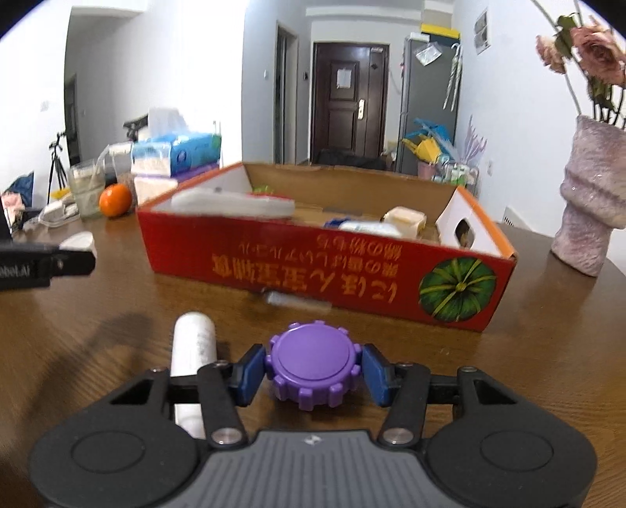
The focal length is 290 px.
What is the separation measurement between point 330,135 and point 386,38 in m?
1.910

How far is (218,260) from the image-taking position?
239 millimetres

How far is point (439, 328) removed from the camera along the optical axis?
0.217 m

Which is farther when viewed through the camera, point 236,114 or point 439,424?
point 236,114

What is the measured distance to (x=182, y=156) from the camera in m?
0.385

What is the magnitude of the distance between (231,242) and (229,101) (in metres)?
2.720

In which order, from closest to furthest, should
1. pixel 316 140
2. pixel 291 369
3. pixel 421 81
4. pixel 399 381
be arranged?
pixel 399 381
pixel 291 369
pixel 421 81
pixel 316 140

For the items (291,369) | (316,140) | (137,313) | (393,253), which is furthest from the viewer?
(316,140)

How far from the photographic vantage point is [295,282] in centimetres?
23.1

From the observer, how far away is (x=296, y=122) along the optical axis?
3.651 m

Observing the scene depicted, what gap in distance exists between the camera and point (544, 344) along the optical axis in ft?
0.641

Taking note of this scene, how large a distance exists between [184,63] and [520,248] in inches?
124.81

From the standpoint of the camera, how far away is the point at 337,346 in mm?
142

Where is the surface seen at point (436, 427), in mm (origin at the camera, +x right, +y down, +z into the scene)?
(71, 85, 144)

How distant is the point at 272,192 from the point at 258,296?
23.8 cm

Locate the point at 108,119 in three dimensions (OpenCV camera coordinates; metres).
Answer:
(-2.597, -2.058, 2.548)

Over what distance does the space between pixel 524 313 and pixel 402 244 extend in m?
0.166

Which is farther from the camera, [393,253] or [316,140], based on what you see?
[316,140]

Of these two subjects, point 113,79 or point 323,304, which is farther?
point 113,79

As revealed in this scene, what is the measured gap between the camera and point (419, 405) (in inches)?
2.72

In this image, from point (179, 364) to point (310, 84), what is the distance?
4.786m

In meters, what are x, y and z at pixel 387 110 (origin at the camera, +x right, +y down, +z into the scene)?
(1.103, -2.608, 3.780)

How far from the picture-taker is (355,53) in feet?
11.071
